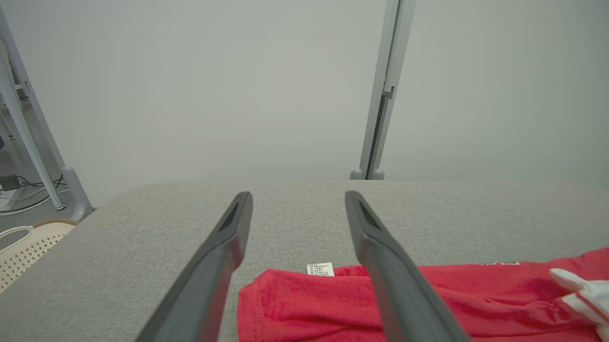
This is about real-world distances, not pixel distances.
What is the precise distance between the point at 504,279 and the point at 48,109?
3.615 ft

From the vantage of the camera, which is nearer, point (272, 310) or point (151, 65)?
point (272, 310)

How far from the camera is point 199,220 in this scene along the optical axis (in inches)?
12.88

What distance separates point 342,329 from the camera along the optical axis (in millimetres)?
192

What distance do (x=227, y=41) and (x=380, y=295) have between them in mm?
704

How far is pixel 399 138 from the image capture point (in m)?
0.750

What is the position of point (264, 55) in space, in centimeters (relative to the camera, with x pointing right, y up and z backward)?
(-11.2, 33.9, -62.1)

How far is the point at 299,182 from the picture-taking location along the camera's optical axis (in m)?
0.445

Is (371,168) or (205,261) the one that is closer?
(205,261)

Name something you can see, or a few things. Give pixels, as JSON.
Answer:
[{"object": "beige perforated basket", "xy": [23, 247]}]

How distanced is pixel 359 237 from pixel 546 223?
450 millimetres

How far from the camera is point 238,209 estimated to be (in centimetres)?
9.0

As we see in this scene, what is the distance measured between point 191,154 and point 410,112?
0.704m

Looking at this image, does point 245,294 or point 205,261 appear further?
point 245,294

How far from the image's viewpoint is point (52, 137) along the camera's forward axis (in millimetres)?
685

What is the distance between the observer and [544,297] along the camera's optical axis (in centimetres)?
20.7

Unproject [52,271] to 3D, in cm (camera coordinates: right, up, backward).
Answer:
(-29.5, -10.6, -25.1)

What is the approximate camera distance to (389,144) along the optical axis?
76.1cm
